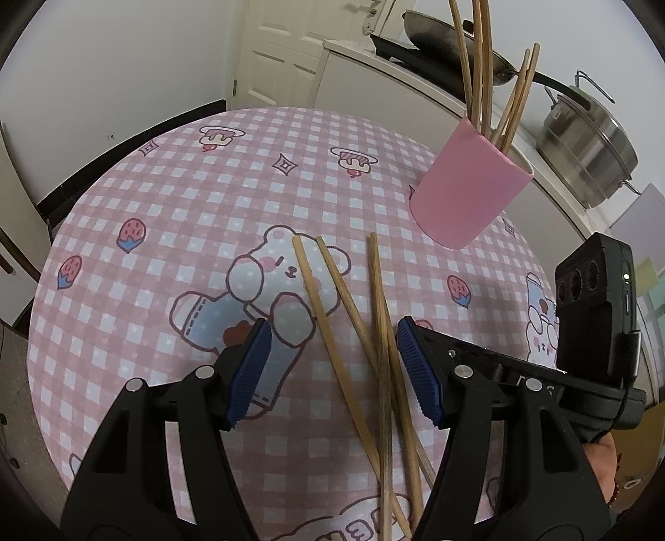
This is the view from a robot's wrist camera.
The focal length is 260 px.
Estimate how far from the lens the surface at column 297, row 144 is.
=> Estimated at 256 millimetres.
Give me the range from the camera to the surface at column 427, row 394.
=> Estimated at 73 millimetres.
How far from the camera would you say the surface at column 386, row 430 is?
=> It's 129 millimetres away.
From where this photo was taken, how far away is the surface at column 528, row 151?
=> Close to 390 millimetres.
